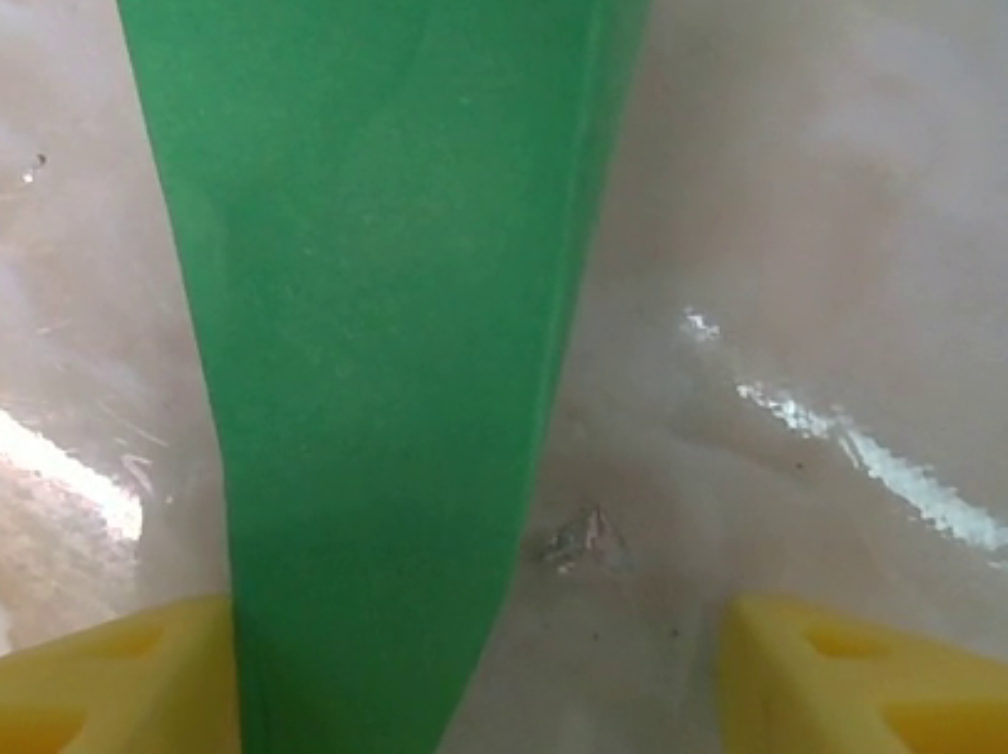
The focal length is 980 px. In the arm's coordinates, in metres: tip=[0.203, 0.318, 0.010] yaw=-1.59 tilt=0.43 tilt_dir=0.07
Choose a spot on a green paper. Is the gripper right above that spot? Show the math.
Green paper: at (384, 36)
Spot straight below the gripper: (487, 641)
Offset right in the picture ~ -0.009 m
Offset up in the picture ~ 0.057 m
Picture right, in the arm's axes = (cos(yaw), sin(yaw)) = (cos(-1.59), sin(-1.59)) = (-0.019, -1.000)
Picture up, in the arm's axes = (-sin(yaw), cos(yaw)) = (1.000, -0.019)
Move = offset right * picture right + offset up * picture up = -0.009 * (-0.019, -1.000) + 0.057 * (1.000, -0.019) = (0.057, 0.008) m
Target = tip + move = (0.203, 0.318) + (0.057, 0.008) = (0.260, 0.326) m
Length of the move = sqrt(0.057**2 + 0.008**2) = 0.058 m
Lined up (within 0.02 m)? 0.058 >= 0.02, so no
